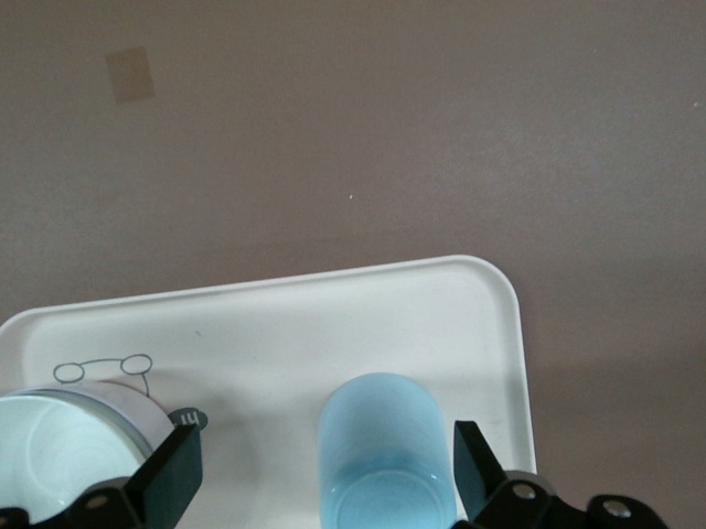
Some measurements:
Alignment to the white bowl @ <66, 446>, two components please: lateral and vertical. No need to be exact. 15 centimeters left, 4 centimeters down
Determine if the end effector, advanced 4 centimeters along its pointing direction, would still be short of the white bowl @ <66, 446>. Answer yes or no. yes
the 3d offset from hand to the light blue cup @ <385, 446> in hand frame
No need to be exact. 2 centimeters right, 1 centimeter down, 1 centimeter forward
